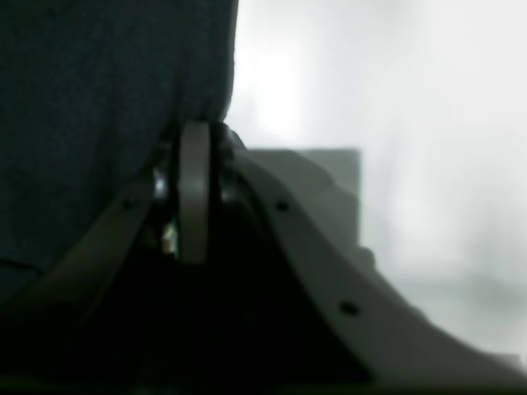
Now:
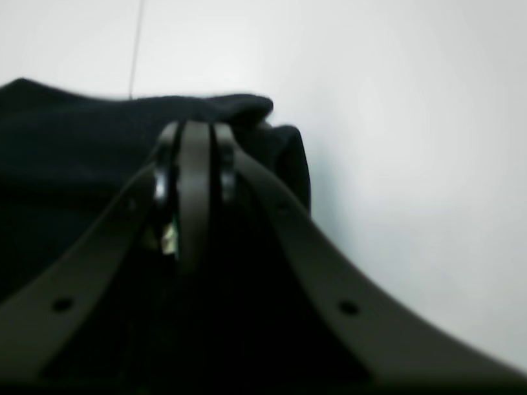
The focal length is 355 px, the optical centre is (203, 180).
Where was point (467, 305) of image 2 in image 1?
out of view
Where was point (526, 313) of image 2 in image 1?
out of view
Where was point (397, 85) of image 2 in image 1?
out of view
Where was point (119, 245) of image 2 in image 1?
on the gripper
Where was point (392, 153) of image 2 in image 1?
out of view
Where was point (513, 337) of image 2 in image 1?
out of view
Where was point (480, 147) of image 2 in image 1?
out of view
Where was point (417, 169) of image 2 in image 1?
out of view
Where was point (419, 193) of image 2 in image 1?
out of view
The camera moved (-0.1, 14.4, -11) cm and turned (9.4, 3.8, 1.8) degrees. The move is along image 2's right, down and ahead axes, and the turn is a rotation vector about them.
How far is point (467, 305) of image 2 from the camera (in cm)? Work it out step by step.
Same point in image 1: out of view, so can't triangulate
Depth by eye ≈ 20.3 cm
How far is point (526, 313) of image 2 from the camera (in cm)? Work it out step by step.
Same point in image 1: out of view, so can't triangulate
Depth by eye ≈ 19.9 cm
